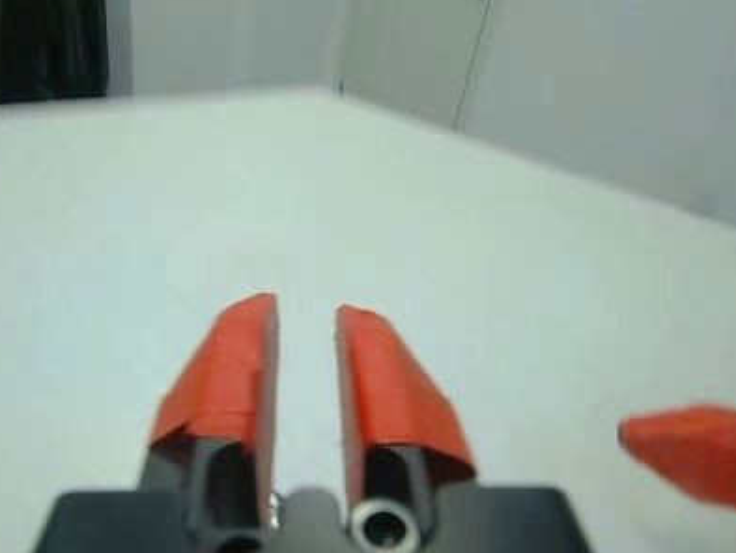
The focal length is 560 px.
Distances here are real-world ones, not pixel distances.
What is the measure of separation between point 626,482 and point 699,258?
1.408 ft

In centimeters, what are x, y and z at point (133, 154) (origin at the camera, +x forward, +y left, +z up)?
(58.7, 24.2, 12.6)

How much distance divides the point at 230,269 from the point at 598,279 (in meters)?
0.320

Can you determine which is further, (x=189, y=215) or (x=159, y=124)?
(x=159, y=124)

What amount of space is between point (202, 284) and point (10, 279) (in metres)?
0.115

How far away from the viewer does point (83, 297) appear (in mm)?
322

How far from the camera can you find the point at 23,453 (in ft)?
0.681

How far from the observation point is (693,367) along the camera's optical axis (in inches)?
15.80

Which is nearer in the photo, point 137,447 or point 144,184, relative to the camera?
point 137,447

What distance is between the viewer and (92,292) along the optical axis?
1.078ft

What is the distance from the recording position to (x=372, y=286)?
1.355 feet

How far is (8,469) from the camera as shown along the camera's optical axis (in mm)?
198

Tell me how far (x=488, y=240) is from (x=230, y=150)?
315mm

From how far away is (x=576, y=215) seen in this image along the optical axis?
2.242ft

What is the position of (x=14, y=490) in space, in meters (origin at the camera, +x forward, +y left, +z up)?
(0.190, 0.133, -0.079)

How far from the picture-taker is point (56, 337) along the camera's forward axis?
0.282 meters

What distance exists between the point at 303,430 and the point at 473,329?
167mm

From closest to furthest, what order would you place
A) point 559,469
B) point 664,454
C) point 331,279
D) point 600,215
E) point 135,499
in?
point 135,499
point 664,454
point 559,469
point 331,279
point 600,215

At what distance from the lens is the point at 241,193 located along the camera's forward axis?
1.780 ft

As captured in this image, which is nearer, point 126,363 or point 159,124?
point 126,363

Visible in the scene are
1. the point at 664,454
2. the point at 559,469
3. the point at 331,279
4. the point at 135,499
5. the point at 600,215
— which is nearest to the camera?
the point at 135,499

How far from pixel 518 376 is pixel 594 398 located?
4.5 centimetres

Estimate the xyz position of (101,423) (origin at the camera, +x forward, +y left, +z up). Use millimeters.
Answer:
(233, 118, -64)
